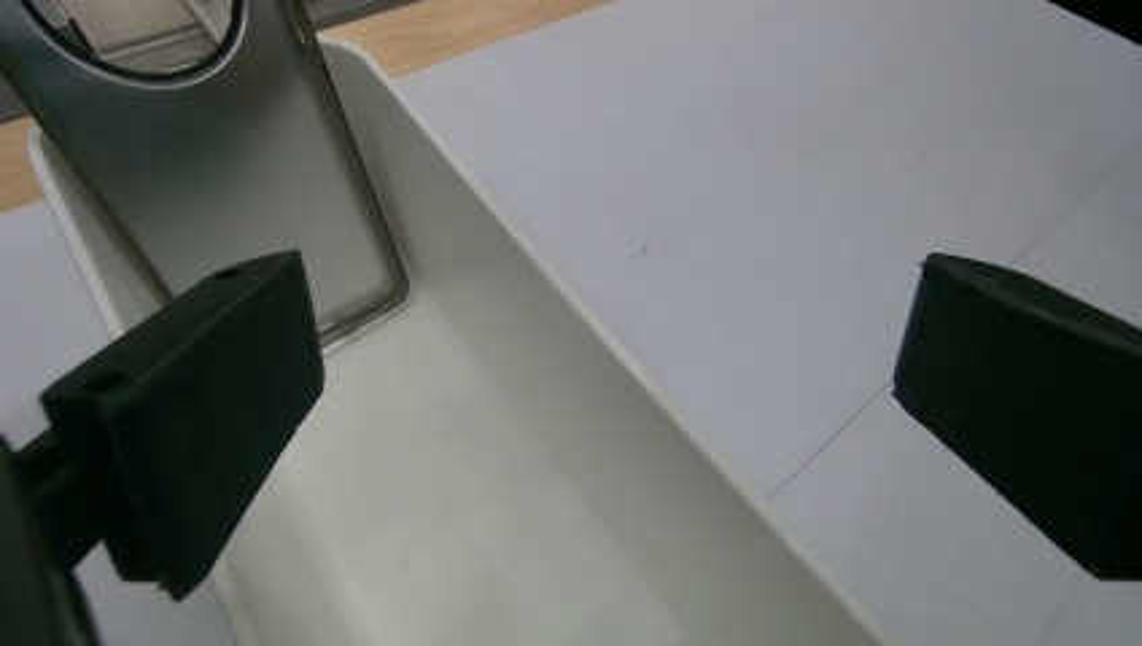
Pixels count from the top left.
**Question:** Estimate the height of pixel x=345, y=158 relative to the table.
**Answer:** around 60 mm

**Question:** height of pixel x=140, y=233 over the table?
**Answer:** around 65 mm

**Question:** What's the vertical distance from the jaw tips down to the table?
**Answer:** around 125 mm

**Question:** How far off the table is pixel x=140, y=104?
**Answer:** around 95 mm

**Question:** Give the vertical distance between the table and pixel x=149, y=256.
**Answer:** around 59 mm

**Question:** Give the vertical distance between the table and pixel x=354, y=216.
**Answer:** around 39 mm

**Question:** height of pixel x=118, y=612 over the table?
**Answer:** around 0 mm

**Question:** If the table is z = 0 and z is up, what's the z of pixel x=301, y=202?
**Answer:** around 52 mm

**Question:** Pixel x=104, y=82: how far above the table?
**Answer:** around 102 mm

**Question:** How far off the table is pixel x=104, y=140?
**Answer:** around 90 mm

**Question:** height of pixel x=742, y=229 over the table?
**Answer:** around 0 mm

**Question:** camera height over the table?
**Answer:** around 211 mm

